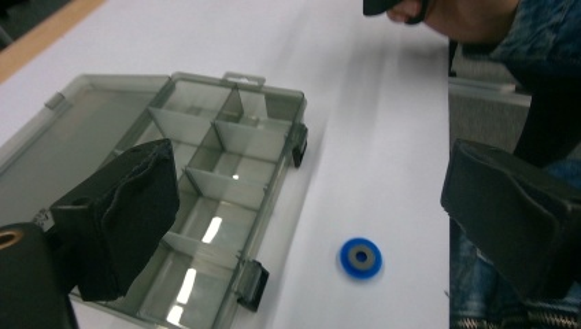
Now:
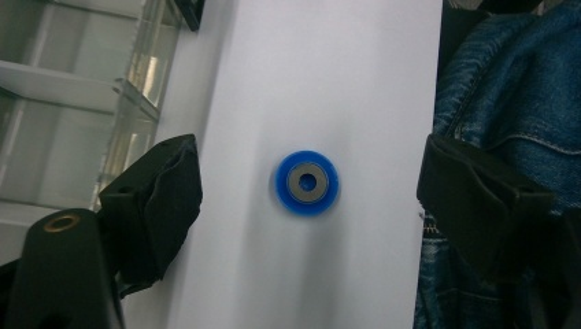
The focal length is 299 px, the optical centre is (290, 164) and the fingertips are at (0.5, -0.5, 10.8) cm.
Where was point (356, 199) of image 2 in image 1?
[396, 274]
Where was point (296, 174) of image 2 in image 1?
[354, 250]
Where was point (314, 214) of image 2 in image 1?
[365, 278]
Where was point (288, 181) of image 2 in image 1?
[348, 254]
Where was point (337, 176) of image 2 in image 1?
[382, 256]
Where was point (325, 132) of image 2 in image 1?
[374, 228]
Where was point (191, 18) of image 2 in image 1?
[296, 160]
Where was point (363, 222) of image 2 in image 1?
[401, 292]
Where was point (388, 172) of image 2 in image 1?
[418, 259]
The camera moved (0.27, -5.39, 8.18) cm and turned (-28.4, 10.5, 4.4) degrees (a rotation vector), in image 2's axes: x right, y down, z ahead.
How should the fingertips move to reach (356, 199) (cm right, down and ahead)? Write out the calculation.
Same point in image 1: (396, 274)
Lens distortion: small
Corrected for the turn = (396, 274) rotated by (28.4, -10.5, -4.4) degrees = (335, 114)
Disparity in y = 114 − 199 = -85 px
Pixels from centre = 114 − 164 = -50 px
Depth = (focal length × move down − pixels from centre × move ahead) / disparity = (299 × (-5.39) − (-50) × 8.18) / (-85) = (-1611.61 − (-409)) / (-85) = -1202.61 / (-85) = 14.1 cm
Right of the camera = (x − centre x) × depth / focal length = (356 − 290) × 14.1 / 299 = 3.1 cm
Down from the camera = (y − centre y) × depth / focal length = (199 − 164) × 14.1 / 299 = 1.7 cm
Offset = (right, down, depth) − fingertips = (3.1, 1.7, 14.1) − (0.5, -0.5, 10.8) = (2.6, 2.2, 3.3) cm
Is that point where the fingertips would close? no
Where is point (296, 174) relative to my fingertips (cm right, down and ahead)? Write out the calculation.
Same point in image 1: (354, 250)
Lens distortion: small
Corrected for the turn = (354, 250) rotated by (28.4, -10.5, -4.4) degrees = (297, 95)
Disparity in y = 95 − 174 = -79 px
Pixels from centre = 95 − 164 = -69 px
Depth = (focal length × move down − pixels from centre × move ahead) / disparity = (299 × (-5.39) − (-69) × 8.18) / (-79) = (-1611.61 − (-564.42)) / (-79) = -1047.19 / (-79) = 13.3 cm
Right of the camera = (x − centre x) × depth / focal length = (296 − 290) × 13.3 / 299 = 0.3 cm
Down from the camera = (y − centre y) × depth / focal length = (174 − 164) × 13.3 / 299 = 0.4 cm
Offset = (right, down, depth) − fingertips = (0.3, 0.4, 13.3) − (0.5, -0.5, 10.8) = (-0.2, 0.9, 2.5) cm
Is that point where the fingertips would close? no
